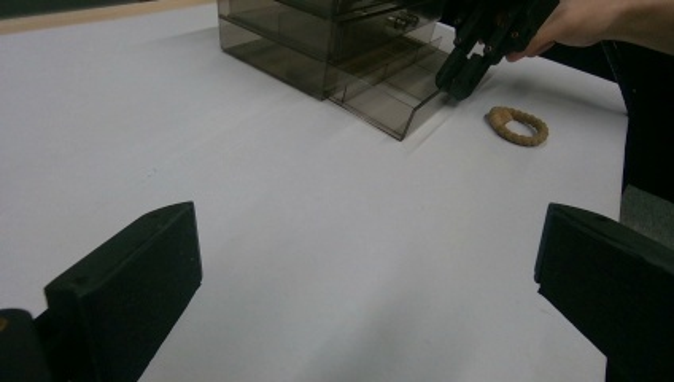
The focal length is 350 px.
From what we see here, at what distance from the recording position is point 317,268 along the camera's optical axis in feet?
0.600

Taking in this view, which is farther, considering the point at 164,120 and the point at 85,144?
the point at 164,120

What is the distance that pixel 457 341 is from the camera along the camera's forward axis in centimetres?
16.4

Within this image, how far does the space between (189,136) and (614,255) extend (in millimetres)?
246

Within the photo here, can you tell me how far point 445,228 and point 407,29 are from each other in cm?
25.2

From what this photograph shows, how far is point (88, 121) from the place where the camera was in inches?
9.53

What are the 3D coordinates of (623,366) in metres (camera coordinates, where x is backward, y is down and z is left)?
(-0.069, 0.035, -0.058)

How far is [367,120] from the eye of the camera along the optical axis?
0.981 ft

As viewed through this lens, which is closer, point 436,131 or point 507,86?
point 436,131

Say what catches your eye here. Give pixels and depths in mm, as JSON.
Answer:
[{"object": "smoky drawer box", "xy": [350, 48], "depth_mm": 305}]

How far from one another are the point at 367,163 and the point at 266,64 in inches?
6.08

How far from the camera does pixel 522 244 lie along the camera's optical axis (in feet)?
0.717

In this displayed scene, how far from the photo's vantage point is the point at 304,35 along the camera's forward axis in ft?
0.953

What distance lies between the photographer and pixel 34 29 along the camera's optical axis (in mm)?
333

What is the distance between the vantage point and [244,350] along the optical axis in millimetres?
147

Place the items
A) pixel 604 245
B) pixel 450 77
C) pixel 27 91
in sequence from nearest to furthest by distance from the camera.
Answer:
pixel 604 245 → pixel 27 91 → pixel 450 77

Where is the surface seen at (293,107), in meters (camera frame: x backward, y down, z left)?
(-0.298, -0.072, 0.036)

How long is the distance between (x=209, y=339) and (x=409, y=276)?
104mm
